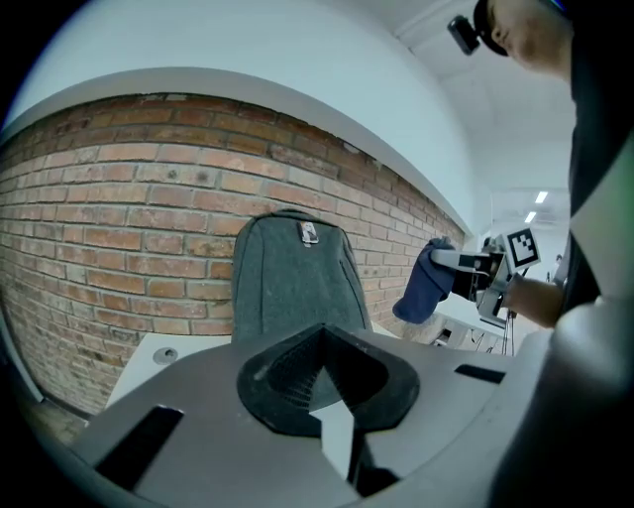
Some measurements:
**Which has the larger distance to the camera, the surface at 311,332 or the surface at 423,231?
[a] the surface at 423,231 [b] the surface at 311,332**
a

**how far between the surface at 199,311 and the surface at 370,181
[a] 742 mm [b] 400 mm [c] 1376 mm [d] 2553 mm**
a

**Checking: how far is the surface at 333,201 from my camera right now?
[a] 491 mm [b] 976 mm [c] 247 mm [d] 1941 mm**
a

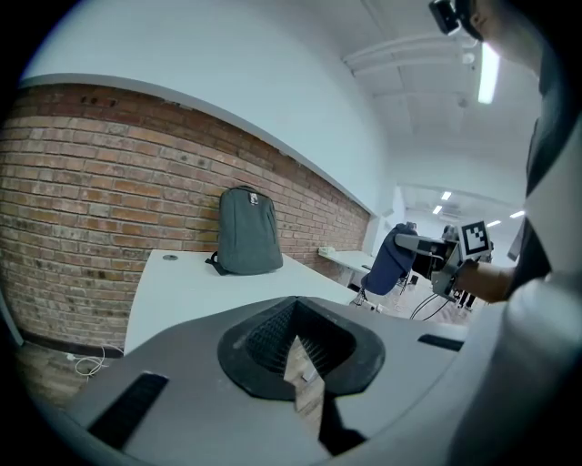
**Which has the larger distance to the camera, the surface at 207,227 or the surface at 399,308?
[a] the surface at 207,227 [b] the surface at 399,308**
b

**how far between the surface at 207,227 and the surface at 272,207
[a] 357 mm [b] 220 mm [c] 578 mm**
a

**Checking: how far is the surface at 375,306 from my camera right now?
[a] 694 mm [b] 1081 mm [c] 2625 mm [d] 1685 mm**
d

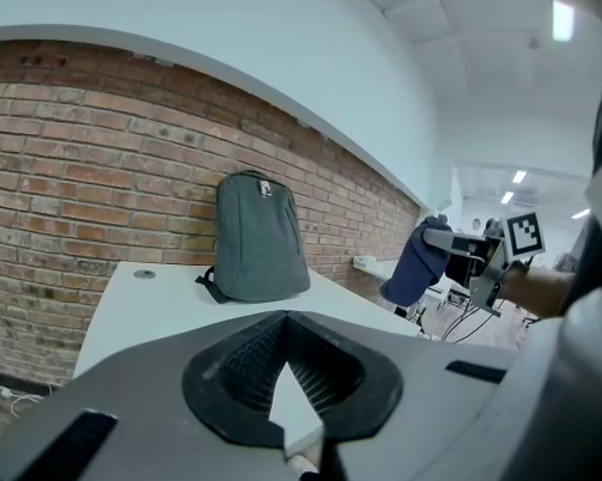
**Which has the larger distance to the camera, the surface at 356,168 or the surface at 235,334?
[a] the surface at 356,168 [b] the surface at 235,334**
a

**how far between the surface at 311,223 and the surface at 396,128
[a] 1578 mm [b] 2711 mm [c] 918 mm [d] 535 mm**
c

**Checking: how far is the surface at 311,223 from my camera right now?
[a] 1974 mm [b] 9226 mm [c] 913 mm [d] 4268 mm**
c

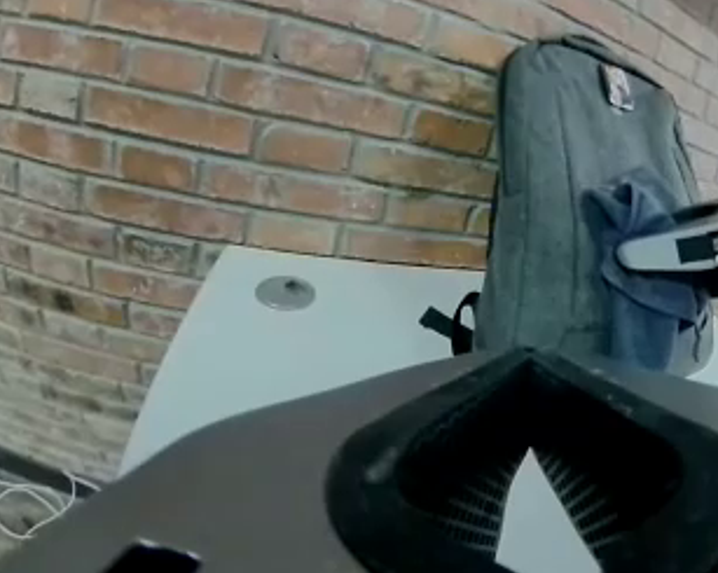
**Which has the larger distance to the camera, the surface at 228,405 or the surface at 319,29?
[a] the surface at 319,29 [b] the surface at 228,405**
a

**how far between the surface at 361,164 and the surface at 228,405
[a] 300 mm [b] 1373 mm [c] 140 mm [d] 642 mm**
a

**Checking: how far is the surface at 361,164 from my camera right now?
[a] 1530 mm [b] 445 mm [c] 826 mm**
b

